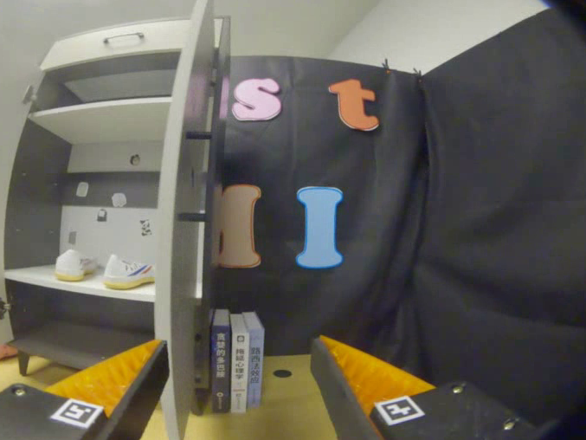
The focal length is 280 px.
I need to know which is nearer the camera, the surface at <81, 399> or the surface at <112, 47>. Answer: The surface at <81, 399>.
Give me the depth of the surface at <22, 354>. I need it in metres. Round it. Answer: ~0.36 meters.
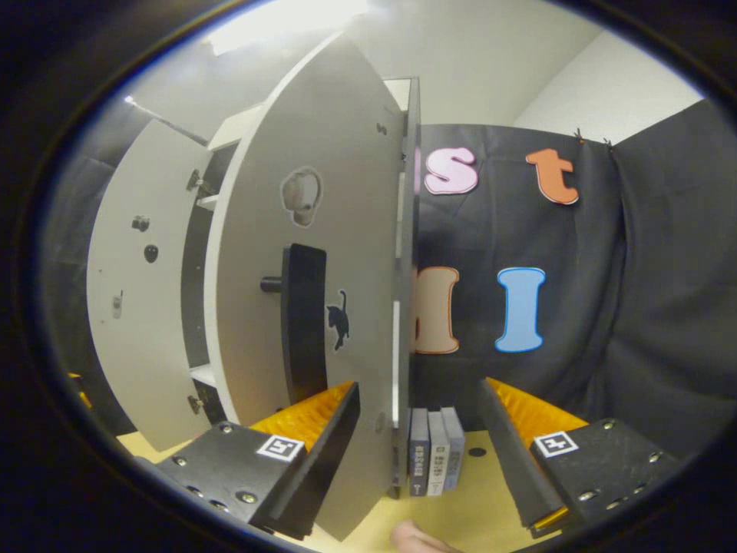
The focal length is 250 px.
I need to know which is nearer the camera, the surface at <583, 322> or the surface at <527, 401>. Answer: The surface at <527, 401>.
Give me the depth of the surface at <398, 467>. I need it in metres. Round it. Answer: ~0.34 meters.
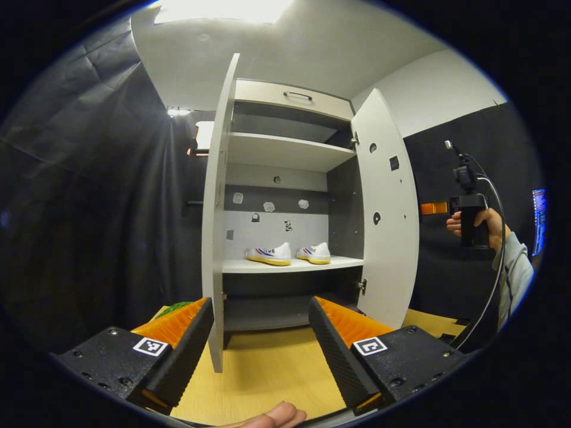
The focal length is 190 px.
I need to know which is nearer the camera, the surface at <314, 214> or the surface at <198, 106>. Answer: The surface at <314, 214>.
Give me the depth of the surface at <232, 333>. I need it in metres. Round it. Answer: ~0.53 meters.
